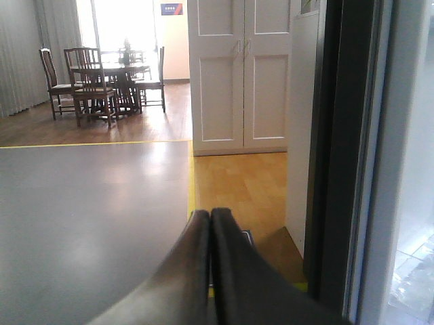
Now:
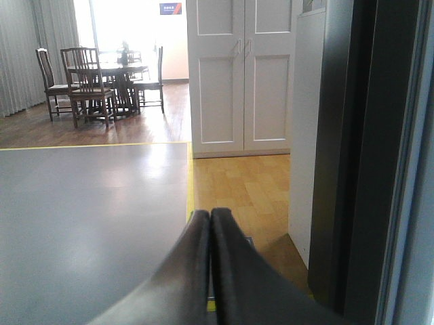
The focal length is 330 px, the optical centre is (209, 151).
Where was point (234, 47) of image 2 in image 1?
[233, 47]
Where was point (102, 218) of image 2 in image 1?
[105, 213]
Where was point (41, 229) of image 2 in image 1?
[46, 223]
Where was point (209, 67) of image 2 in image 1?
[209, 67]
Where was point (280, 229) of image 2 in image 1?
[277, 223]
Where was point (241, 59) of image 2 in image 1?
[240, 59]
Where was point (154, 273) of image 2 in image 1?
on the gripper
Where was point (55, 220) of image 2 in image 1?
[60, 214]
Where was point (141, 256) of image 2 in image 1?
[143, 249]
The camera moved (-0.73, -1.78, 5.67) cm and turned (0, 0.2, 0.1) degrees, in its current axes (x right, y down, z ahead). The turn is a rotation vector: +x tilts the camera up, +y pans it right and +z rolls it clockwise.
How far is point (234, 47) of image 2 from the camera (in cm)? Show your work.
Match in image 1: (233, 47)
Lens distortion: small
Corrected for the turn = (233, 47) rotated by (0, -0.2, -0.1) degrees = (232, 47)
Parallax in x = 232 - 234 = -2 px, too small to triangulate
Estimated depth ≈ 239.0 cm
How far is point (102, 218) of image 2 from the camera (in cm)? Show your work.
Match in image 1: (105, 213)
Lens distortion: small
Corrected for the turn = (105, 213) rotated by (0, -0.2, -0.1) degrees = (104, 213)
Parallax in y = 213 - 218 = -5 px, too small to triangulate
Estimated depth ≈ 184.2 cm
